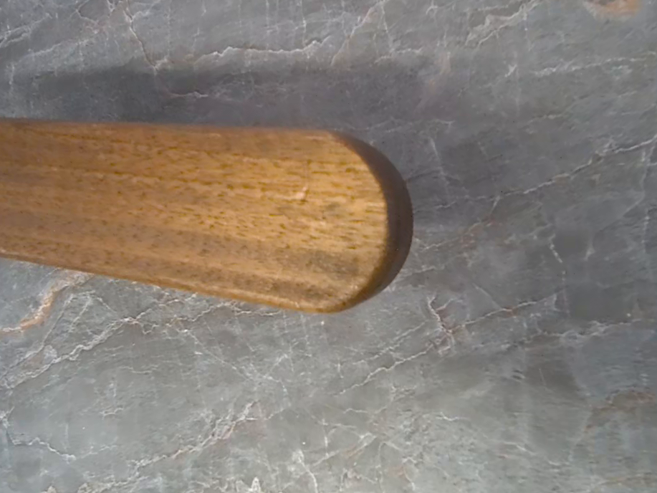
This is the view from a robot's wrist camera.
the spot at pixel 54,132 compared to the spot at pixel 196,228, nearer	the spot at pixel 196,228
further back: the spot at pixel 353,281 or the spot at pixel 540,59	the spot at pixel 540,59
the spot at pixel 295,352 z distance from camera	218 millimeters
measured distance the spot at pixel 196,228 to the spot at pixel 54,132	65 millimeters
